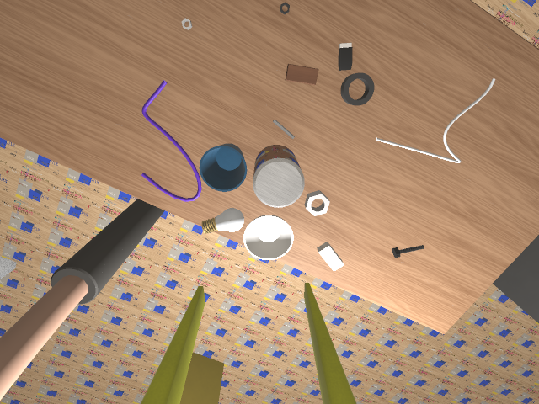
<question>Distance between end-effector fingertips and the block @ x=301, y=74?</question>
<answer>roughly 14.9 in</answer>
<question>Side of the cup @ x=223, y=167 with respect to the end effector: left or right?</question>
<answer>Left!</answer>
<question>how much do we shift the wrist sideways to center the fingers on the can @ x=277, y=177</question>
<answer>That's 0.9 in to the right.</answer>
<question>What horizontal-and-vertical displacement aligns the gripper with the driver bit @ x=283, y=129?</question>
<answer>Jog 1.5 in to the right and 1.3 in up.</answer>
